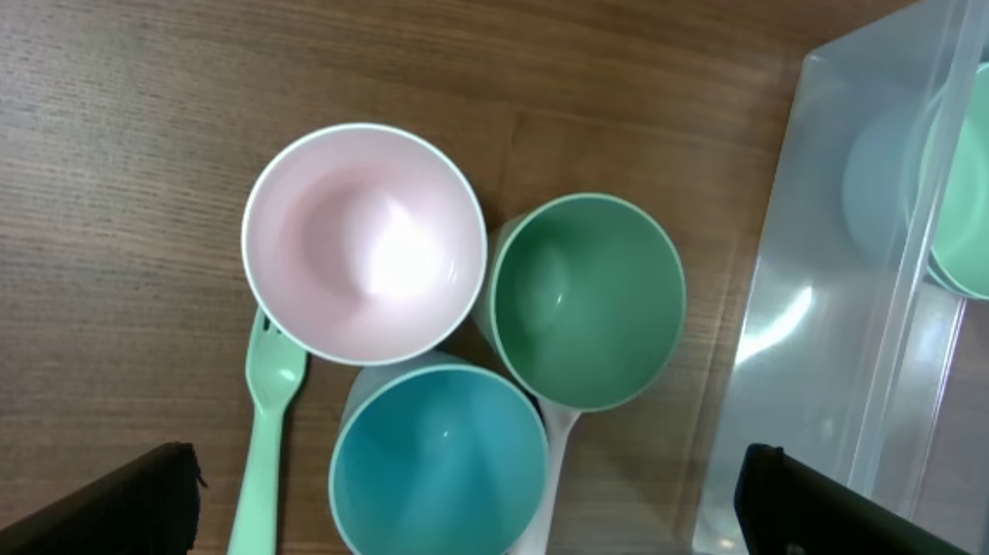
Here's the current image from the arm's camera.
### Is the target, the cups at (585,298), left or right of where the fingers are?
right

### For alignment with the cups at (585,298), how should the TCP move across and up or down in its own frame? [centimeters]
right 5.4, down 5.5

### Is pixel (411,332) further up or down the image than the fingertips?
up

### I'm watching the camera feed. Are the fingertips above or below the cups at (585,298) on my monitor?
below

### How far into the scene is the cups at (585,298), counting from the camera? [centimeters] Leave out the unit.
26.5

